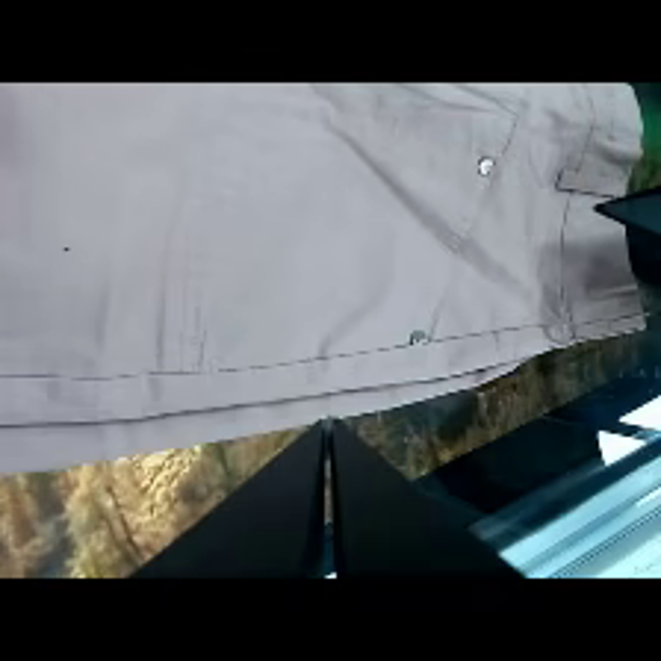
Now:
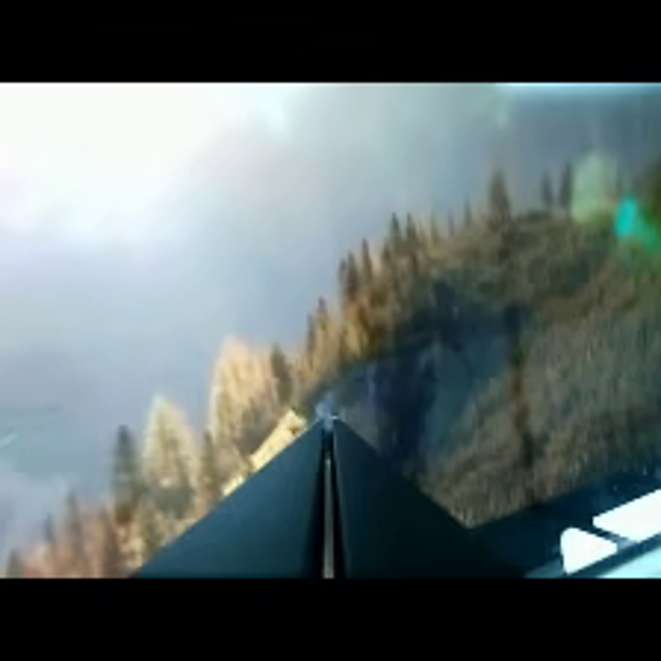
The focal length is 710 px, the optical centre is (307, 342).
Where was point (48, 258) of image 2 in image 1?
out of view
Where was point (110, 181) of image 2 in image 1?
out of view
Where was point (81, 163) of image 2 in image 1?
out of view
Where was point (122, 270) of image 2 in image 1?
out of view
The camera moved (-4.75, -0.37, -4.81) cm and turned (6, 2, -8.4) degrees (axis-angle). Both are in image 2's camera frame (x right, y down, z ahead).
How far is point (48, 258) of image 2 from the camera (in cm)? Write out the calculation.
In image 1: out of view, so can't triangulate
Estimated depth ≈ 31.5 cm
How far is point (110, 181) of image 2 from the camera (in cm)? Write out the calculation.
In image 1: out of view, so can't triangulate
Estimated depth ≈ 32.4 cm
